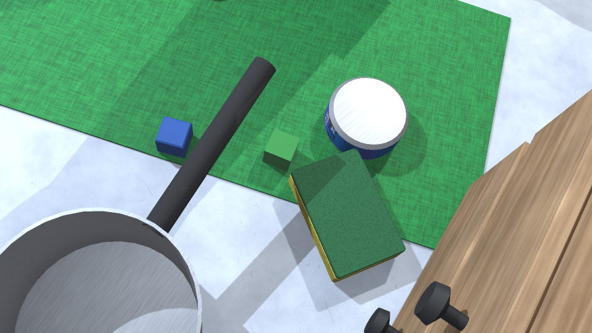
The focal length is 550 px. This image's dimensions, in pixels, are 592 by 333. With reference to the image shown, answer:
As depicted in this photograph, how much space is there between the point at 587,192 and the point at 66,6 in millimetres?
547

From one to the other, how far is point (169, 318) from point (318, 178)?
0.192 meters

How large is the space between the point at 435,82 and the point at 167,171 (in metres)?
0.318

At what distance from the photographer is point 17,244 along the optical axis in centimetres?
42.4

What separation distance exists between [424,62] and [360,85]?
0.363 ft

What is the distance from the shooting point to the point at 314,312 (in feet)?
1.708

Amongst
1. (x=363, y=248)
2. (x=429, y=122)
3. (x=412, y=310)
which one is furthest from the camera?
(x=429, y=122)

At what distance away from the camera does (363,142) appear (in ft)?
1.808

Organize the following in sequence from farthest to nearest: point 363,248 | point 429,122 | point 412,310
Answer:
point 429,122
point 363,248
point 412,310

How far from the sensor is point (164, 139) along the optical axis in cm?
53.2

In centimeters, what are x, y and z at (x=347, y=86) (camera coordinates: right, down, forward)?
(5.4, -8.4, 57.3)

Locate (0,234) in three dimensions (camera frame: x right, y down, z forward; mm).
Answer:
(-275, 63, 510)

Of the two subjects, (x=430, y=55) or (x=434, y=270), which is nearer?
(x=434, y=270)

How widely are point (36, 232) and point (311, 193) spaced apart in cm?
24.3

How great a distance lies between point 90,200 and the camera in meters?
0.532

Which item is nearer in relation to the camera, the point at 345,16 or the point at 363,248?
the point at 363,248

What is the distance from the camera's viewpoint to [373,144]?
1.811 feet

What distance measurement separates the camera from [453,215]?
573mm

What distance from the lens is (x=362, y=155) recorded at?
56.9 cm

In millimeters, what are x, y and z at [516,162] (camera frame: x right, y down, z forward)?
(186, -3, 461)

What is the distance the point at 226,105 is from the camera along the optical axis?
1.514 ft

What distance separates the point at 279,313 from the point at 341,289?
0.065m
